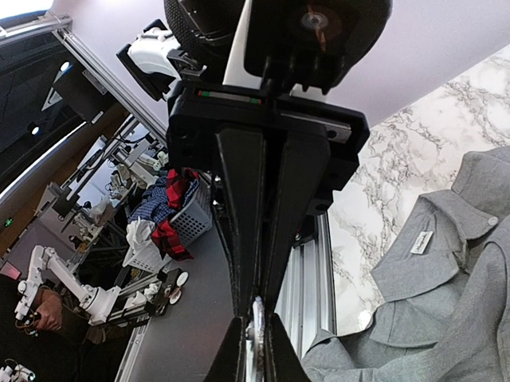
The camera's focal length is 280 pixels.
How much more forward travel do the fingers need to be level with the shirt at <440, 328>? The axial distance from the jaws to the shirt at <440, 328> is 5.8 cm.
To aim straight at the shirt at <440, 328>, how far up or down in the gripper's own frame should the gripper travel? Measured in the wrist cam image, the shirt at <440, 328>'s vertical distance from the end effector's aim line is 12.2 cm down.
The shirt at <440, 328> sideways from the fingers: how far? Centering the tool tip on the shirt at <440, 328> calls for a sideways translation of 18.6 cm right.
